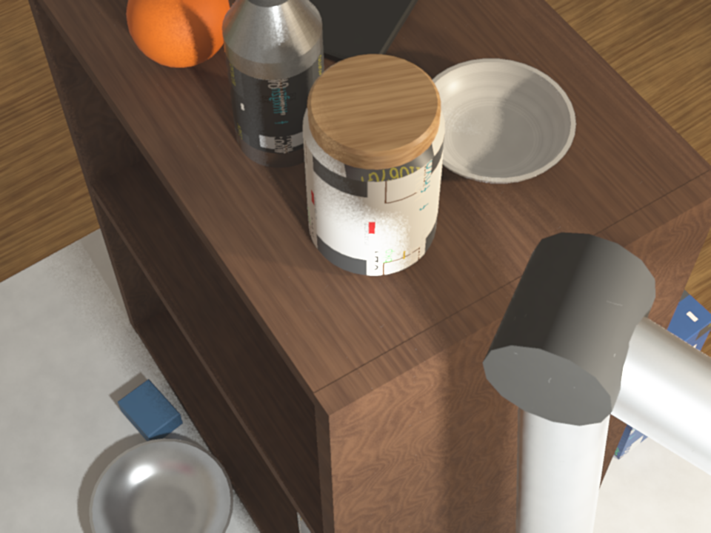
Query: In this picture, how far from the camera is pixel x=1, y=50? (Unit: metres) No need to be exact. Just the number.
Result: 2.4
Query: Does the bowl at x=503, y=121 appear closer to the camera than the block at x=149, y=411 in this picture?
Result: yes
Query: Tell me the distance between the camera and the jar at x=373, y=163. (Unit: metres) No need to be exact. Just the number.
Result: 0.6
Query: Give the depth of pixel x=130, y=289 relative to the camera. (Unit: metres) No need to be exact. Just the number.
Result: 1.3
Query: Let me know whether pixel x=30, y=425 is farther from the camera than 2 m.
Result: no
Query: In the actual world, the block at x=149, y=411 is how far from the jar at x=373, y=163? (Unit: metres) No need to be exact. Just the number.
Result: 0.7
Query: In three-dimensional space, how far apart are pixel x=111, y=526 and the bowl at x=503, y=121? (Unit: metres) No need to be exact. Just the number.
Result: 0.6
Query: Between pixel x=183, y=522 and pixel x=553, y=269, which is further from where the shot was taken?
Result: pixel x=183, y=522
